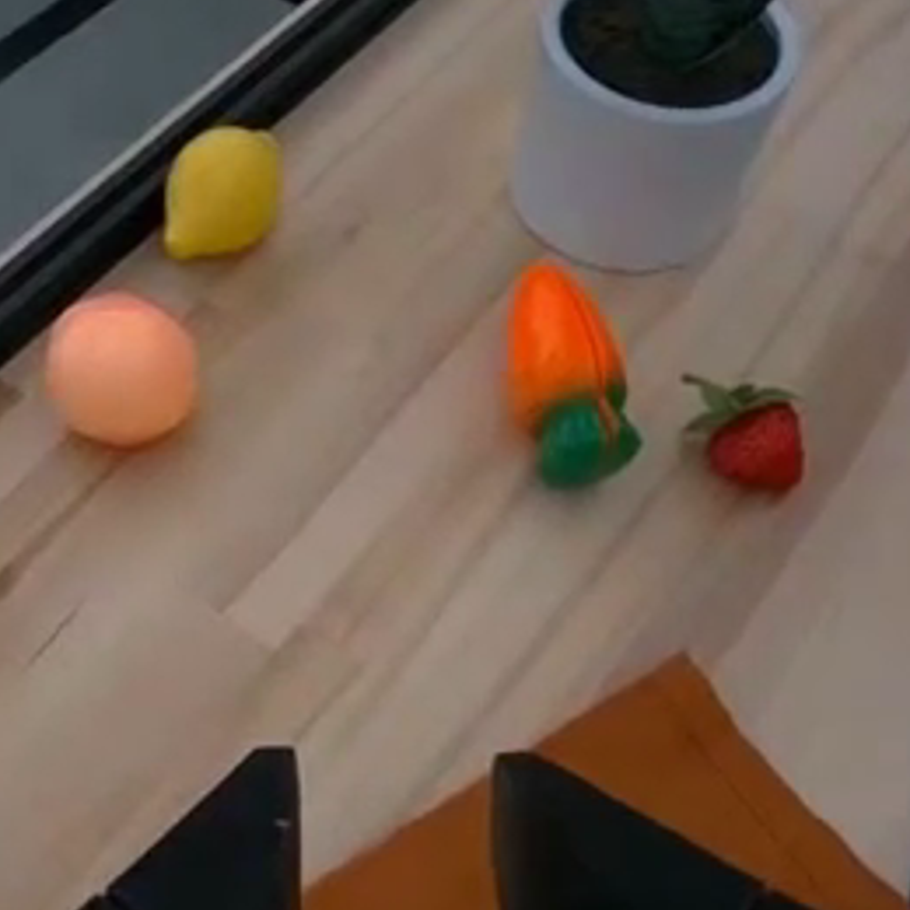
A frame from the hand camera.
Input: Hey, can you tell me if the yellow lemon is narrower than 8.3 centimeters? Reply YES or NO.
Output: YES
Input: Is the peach ball to the right of the orange carrot or to the left of it, in the image?
Output: left
Input: Which vertical direction in the image is the peach ball from the yellow lemon? Answer up or down.
Output: down
Input: which way does the red strawberry located at (x=754, y=435) need to move to get to the orange carrot? left or right?
Output: left
Input: From the camera's view, to reach the red strawberry located at (x=754, y=435), which way must the yellow lemon travel horizontally?
Output: right
Input: In this photo, which way must the red strawberry located at (x=754, y=435) travel vertically to reach the yellow lemon: up or down?
Output: up
Input: Judging by the image, which way, down or up, should the yellow lemon go to reach the orange carrot?
Output: down
